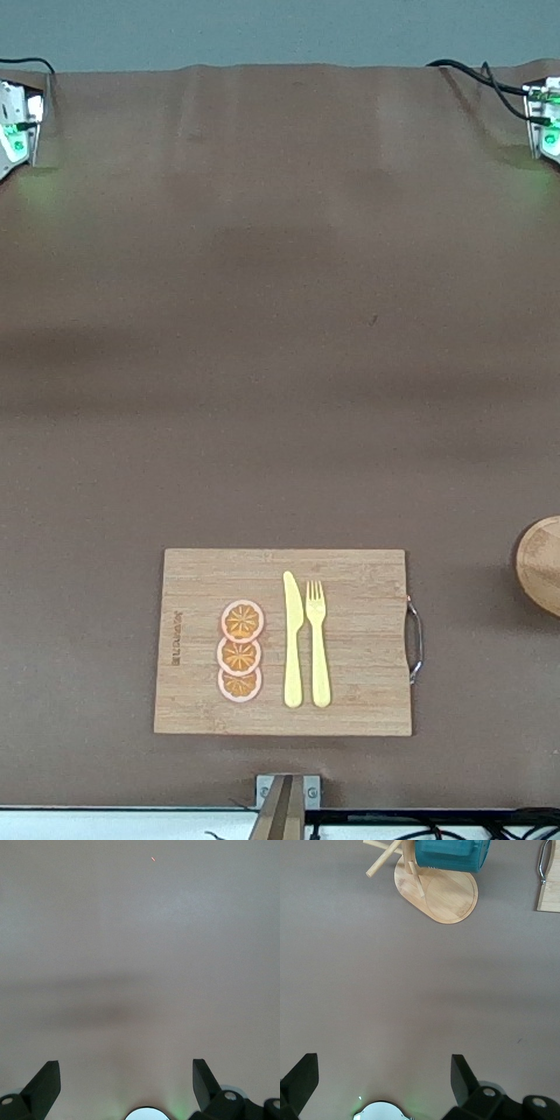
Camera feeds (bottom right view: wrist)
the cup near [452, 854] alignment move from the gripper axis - 9 cm to the right, 23 cm up
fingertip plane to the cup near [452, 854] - 17 cm
